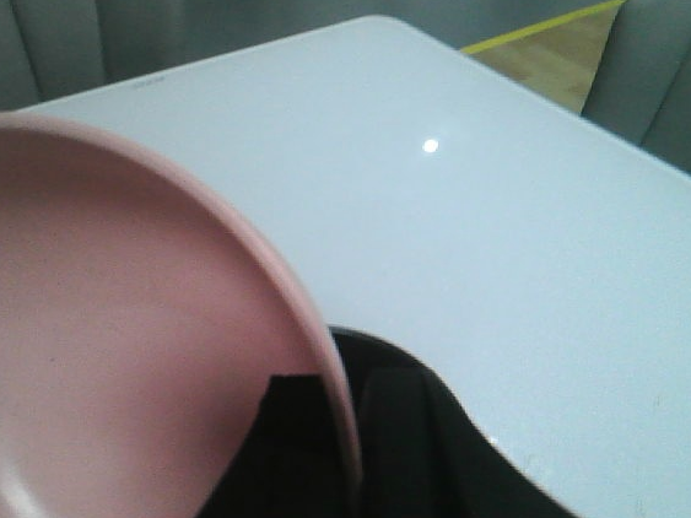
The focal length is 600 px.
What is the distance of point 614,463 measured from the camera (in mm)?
410

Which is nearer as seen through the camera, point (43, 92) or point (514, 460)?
point (514, 460)

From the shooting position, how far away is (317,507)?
0.077 metres

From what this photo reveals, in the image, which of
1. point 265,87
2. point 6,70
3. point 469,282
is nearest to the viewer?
point 469,282

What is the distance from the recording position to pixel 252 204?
0.559m

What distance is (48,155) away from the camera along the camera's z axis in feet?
0.377

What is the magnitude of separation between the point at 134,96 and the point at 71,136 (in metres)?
0.608

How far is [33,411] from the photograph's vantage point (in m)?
0.150

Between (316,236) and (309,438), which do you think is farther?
(316,236)

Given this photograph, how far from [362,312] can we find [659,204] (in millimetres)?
348

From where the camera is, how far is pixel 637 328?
0.497 meters

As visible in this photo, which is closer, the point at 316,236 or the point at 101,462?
the point at 101,462

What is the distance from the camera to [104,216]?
0.126 meters

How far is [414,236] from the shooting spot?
0.550 meters

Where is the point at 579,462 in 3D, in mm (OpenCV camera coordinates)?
(156, 135, 408)

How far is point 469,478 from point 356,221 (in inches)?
18.91

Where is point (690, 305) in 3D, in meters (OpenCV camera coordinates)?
(0.294, 0.039, 0.523)

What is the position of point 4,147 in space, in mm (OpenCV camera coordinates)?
(-64, -21, 114)

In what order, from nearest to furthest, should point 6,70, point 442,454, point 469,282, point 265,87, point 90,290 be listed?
point 442,454 → point 90,290 → point 469,282 → point 265,87 → point 6,70

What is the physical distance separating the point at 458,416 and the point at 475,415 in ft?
1.138

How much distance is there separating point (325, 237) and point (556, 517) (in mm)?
470

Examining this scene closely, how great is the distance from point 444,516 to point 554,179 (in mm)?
601

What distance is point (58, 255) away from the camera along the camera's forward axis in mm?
134
